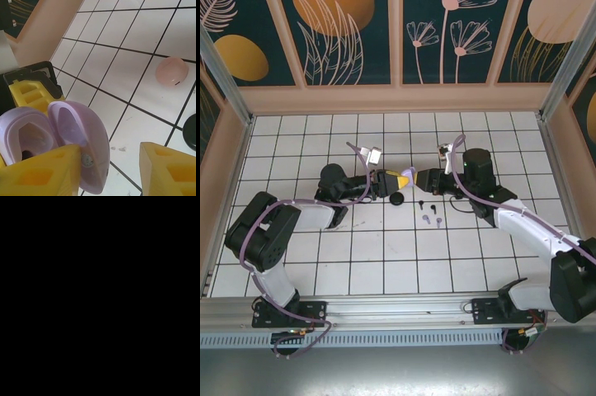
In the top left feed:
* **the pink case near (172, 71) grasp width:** 5 cm.
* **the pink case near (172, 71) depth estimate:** 31 cm.
